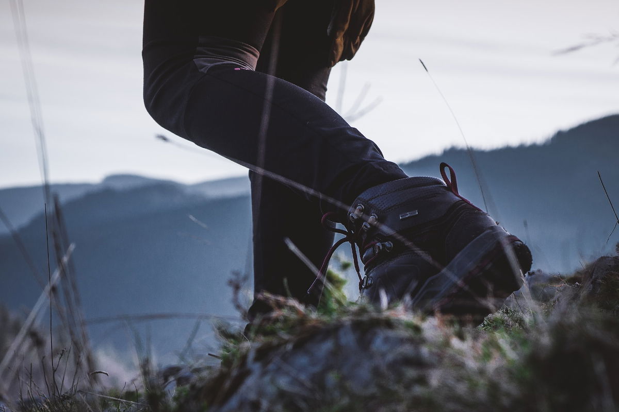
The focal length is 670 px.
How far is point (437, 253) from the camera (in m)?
0.888
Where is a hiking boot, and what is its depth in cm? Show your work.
Pixel: (433, 248)
Opposite edges: (349, 213), (520, 284)
Size in pixels = sqrt((520 - 349)**2 + (284 - 213)**2) = 185 px
Physical size ~ 24.0 cm
Distance = focal length * physical size / size in pixels = 670 * 24.0 / 185 = 86.9 cm
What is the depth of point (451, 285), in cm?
80.0
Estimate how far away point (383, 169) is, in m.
0.902
